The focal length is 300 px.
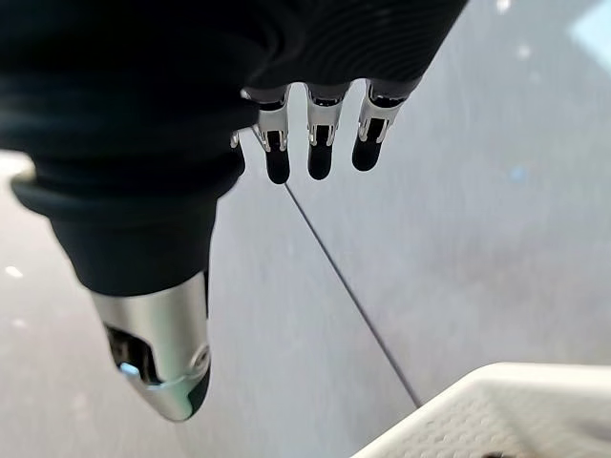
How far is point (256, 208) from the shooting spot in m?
0.672

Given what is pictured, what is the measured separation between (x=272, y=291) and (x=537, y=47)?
554 millimetres

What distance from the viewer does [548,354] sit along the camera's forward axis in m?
0.365

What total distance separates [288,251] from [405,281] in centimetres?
23.3

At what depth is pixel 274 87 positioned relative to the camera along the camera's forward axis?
0.104 m

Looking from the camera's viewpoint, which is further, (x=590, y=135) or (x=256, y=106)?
(x=590, y=135)

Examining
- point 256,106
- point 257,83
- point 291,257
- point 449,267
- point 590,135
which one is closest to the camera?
point 256,106

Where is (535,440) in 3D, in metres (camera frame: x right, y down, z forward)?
(0.211, 0.171, 0.258)

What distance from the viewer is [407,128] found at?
462mm

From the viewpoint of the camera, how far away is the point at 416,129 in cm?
45.3

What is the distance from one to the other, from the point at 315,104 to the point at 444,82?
377mm

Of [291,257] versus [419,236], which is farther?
[291,257]

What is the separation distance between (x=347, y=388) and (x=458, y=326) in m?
0.242

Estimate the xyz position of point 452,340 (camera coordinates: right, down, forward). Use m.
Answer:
(0.235, 0.141, 0.441)

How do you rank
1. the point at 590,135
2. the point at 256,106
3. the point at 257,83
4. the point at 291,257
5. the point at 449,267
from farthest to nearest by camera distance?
the point at 291,257
the point at 449,267
the point at 590,135
the point at 257,83
the point at 256,106

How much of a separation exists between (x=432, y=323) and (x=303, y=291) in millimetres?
237

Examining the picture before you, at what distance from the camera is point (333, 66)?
0.286 feet

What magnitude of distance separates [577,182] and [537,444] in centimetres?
27.7

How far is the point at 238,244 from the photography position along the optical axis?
2.341ft

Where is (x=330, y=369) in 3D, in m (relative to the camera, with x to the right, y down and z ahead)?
(0.077, 0.243, 0.581)

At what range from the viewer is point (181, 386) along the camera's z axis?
7.3 cm

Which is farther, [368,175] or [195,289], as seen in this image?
[368,175]

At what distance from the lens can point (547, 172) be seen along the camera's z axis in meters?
0.355
